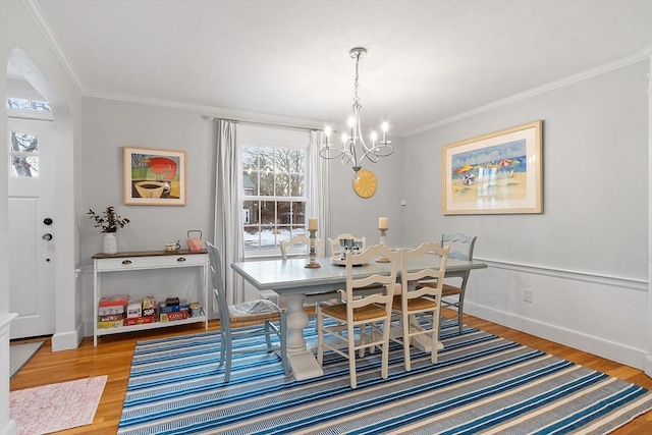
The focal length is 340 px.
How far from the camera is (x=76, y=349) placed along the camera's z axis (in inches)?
123

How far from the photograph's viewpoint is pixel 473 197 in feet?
13.5

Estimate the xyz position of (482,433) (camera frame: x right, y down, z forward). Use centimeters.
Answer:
(88, 121, 192)

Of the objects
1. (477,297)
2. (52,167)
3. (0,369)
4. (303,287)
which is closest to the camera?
(0,369)

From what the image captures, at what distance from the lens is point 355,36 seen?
2404 millimetres

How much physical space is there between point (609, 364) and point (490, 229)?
5.34ft

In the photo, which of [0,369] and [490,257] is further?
[490,257]

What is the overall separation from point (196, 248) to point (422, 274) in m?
2.42

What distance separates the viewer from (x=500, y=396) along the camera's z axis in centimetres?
229

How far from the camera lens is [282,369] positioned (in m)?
2.73

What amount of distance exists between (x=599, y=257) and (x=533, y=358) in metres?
1.05

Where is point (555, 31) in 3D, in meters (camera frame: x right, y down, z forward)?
(1.58, -1.28, 2.34)

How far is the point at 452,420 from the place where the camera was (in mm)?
2041

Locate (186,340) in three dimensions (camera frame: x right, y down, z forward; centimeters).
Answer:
(-137, 122, 338)

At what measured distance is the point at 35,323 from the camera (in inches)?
133

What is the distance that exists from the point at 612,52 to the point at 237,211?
3820 millimetres

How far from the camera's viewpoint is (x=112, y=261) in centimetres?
331

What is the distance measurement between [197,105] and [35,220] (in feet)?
6.53

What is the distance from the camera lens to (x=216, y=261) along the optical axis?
242cm

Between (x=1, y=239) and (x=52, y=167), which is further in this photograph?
(x=52, y=167)

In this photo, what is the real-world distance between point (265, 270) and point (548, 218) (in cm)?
278

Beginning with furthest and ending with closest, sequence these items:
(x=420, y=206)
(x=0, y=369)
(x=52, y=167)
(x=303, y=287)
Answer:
(x=420, y=206) > (x=52, y=167) > (x=303, y=287) > (x=0, y=369)

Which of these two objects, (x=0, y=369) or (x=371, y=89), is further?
(x=371, y=89)
